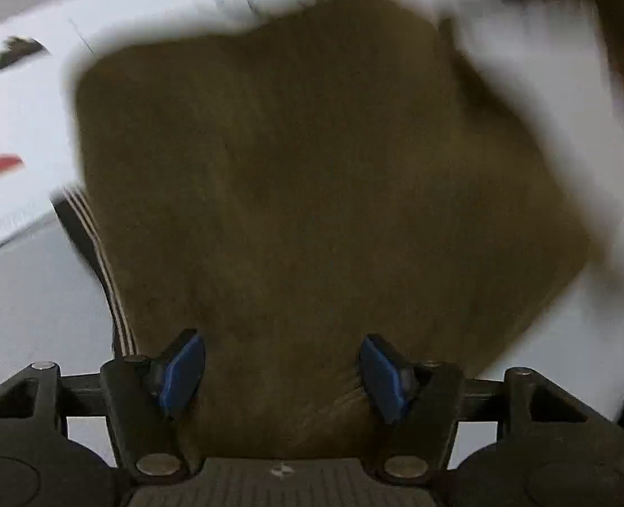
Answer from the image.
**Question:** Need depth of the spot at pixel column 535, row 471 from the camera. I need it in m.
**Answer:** It's about 0.058 m away.

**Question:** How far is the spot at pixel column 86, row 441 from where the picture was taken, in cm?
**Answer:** Approximately 16.7 cm.

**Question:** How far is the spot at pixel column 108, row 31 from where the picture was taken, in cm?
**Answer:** Roughly 33.9 cm.

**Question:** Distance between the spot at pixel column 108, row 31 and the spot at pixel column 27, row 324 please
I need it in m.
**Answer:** They're about 0.299 m apart.

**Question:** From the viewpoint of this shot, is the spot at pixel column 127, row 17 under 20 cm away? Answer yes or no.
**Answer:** no

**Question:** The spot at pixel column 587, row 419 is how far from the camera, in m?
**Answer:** Depth: 0.072 m.

